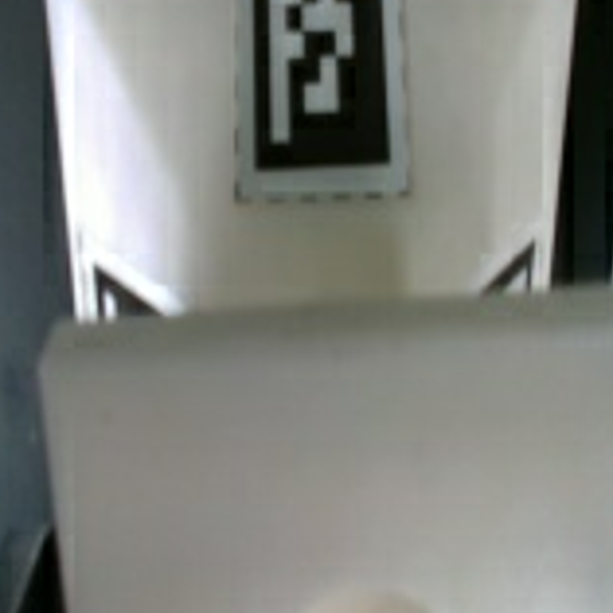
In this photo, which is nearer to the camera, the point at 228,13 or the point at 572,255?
the point at 228,13

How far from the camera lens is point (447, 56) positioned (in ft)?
0.32

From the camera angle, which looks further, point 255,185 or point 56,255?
point 56,255

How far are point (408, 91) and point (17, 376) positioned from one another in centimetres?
8.2

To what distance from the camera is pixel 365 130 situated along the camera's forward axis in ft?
0.32

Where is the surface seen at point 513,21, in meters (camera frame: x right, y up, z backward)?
(0.033, 0.026, -0.099)

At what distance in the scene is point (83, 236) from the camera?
101 millimetres

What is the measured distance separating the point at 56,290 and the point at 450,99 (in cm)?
7.6

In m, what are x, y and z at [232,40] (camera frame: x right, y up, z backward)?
(-0.012, 0.023, -0.095)

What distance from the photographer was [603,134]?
0.388 feet

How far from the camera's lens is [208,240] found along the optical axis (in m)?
0.10

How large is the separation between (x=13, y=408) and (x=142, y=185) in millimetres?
48

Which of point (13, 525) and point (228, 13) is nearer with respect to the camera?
point (228, 13)

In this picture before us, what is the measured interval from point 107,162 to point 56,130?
0.02 metres

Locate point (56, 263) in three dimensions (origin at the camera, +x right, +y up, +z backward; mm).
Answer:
(-47, 5, -117)

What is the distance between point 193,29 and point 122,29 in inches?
0.43

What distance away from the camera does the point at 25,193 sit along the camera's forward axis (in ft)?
0.37

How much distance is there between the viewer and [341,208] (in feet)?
0.31

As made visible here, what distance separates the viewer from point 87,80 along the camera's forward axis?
0.10 meters

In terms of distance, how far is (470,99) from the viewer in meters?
0.10

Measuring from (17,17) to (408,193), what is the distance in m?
0.07
